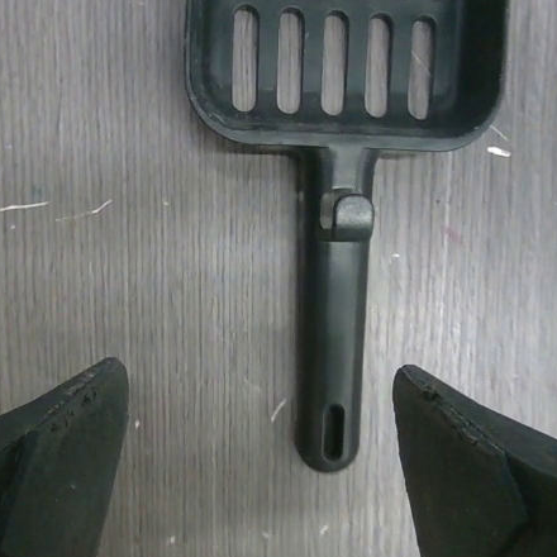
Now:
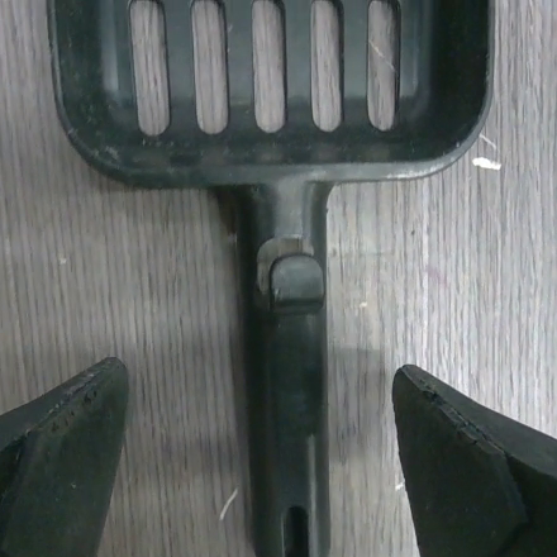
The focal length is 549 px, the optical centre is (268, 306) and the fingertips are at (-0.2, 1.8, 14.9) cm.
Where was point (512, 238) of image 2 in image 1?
[516, 212]
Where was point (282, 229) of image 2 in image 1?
[340, 182]
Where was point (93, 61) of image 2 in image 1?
[204, 53]
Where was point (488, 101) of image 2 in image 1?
[501, 97]
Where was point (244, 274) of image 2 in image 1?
[308, 217]
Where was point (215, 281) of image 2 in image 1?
[281, 227]
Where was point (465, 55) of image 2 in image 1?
[485, 63]
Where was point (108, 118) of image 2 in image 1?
[212, 95]
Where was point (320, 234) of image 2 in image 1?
[369, 189]
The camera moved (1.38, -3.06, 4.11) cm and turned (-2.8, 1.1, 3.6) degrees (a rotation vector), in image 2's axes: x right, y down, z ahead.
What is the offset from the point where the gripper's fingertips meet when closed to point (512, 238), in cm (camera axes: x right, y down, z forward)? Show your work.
In image 1: (516, 212)
Lens distortion: small
With the camera's turn undone = (516, 212) rotated by (2.8, -1.1, -3.6) degrees = (499, 170)
Parallax in y = 170 - 238 = -68 px
Pixels from centre = 170 - 306 = -136 px
Depth = (focal length * move down - pixels from centre * move ahead) / parallax = (549 * (-3.06) - (-136) * 4.11) / (-68) = (-1679.94 - (-558.96)) / (-68) = -1120.98 / (-68) = 16.5 cm
Right of the camera = (x - centre x) * depth / focal length = (512 - 268) * 16.5 / 549 = 7.3 cm
Down from the camera = (y - centre y) * depth / focal length = (238 - 306) * 16.5 / 549 = -2.0 cm
From the fingertips = (right, down, depth) - fingertips = (7.3, -2.0, 16.5) - (-0.2, 1.8, 14.9) = (7.5, -3.8, 1.6) cm
If I closed now, would that point be between the fingertips? no
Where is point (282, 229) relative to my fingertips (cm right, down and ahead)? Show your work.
In image 1: (340, 182)
Lens distortion: small
With the camera's turn undone = (340, 182) rotated by (2.8, -1.1, -3.6) degrees = (321, 150)
Parallax in y = 150 - 229 = -79 px
Pixels from centre = 150 - 306 = -156 px
Depth = (focal length * move down - pixels from centre * move ahead) / parallax = (549 * (-3.06) - (-156) * 4.11) / (-79) = (-1679.94 - (-641.16)) / (-79) = -1038.78 / (-79) = 13.1 cm
Right of the camera = (x - centre x) * depth / focal length = (282 - 268) * 13.1 / 549 = 0.3 cm
Down from the camera = (y - centre y) * depth / focal length = (229 - 306) * 13.1 / 549 = -1.8 cm
From the fingertips = (right, down, depth) - fingertips = (0.3, -1.8, 13.1) - (-0.2, 1.8, 14.9) = (0.5, -3.6, -1.8) cm
If I closed now, would that point be between the fingertips? no
